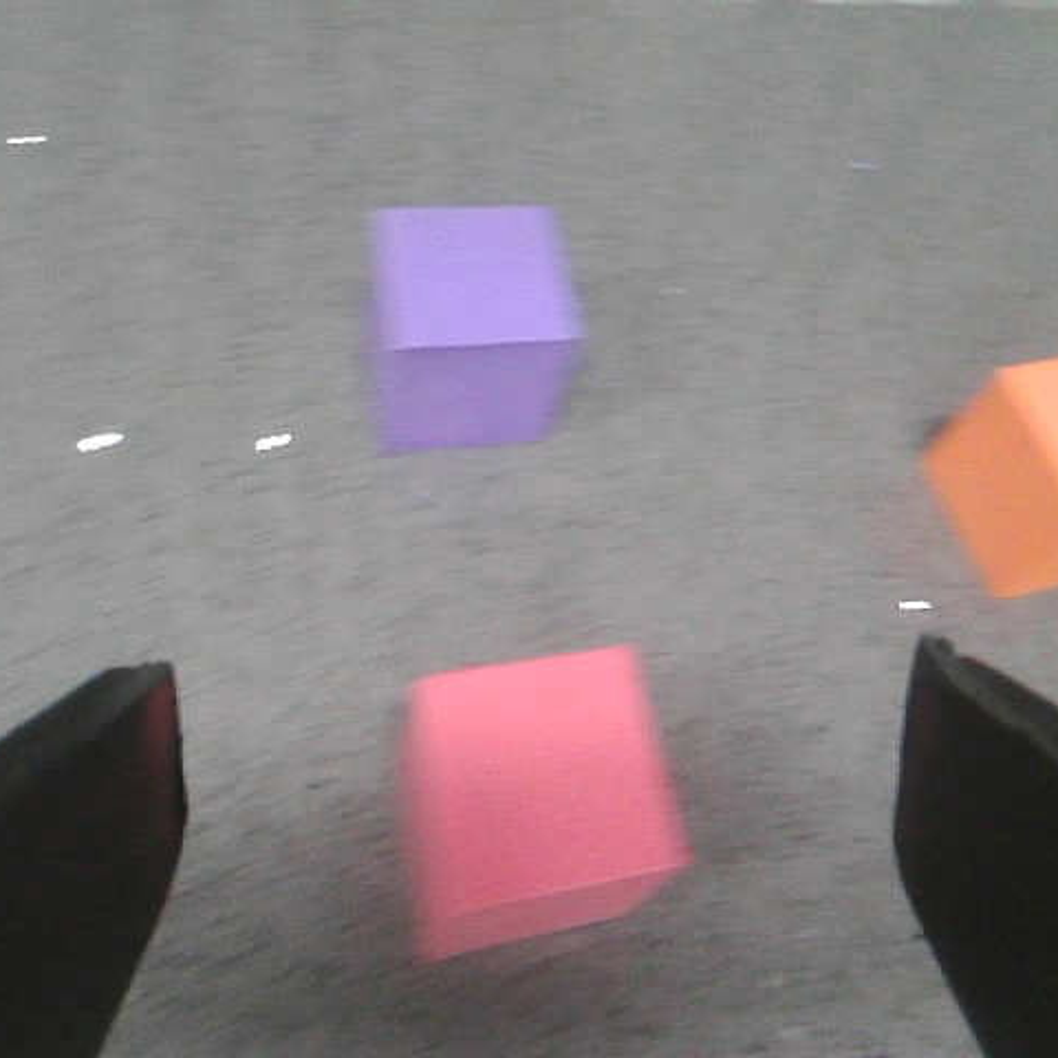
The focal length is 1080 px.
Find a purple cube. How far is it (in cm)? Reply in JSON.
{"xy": [479, 329], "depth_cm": 34.7}
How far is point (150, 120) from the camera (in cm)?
45.8
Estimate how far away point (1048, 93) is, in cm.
57.2
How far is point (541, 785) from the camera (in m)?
0.272
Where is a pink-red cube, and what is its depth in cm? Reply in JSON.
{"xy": [543, 821], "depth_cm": 26.8}
